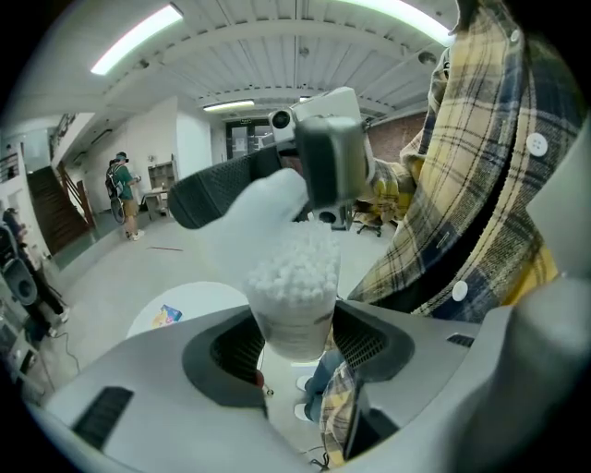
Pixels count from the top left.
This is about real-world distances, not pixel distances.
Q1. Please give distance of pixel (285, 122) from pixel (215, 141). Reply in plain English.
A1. The distance is about 5.44 m.

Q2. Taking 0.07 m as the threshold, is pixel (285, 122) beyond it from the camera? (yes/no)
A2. yes

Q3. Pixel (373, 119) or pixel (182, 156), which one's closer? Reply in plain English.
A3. The nearer one is pixel (182, 156).

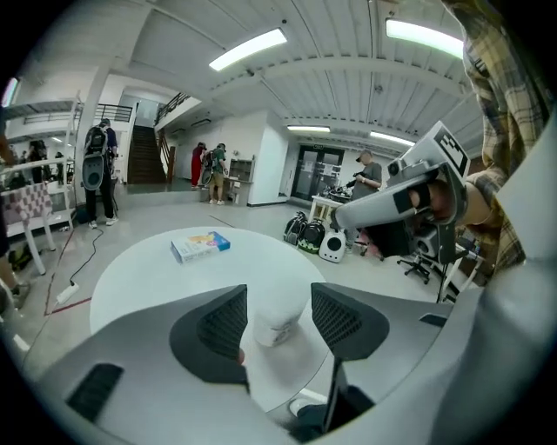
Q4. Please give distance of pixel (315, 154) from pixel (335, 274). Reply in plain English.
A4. The distance is about 4.93 m.

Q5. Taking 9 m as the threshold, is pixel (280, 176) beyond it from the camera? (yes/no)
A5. no

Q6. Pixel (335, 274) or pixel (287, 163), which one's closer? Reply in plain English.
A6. The nearer one is pixel (335, 274).

